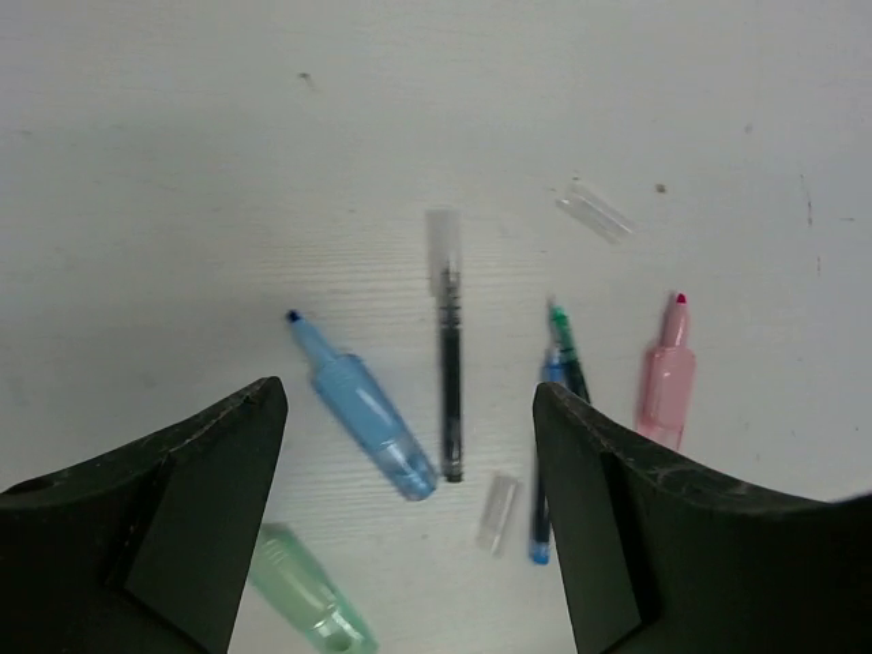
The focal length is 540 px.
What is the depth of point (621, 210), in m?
0.305
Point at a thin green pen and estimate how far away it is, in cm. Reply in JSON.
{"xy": [570, 354], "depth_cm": 29.4}
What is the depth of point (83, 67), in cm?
23.7
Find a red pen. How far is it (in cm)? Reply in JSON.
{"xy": [671, 360], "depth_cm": 30.4}
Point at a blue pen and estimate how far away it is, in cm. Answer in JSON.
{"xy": [344, 382], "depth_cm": 25.8}
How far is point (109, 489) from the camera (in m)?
0.073
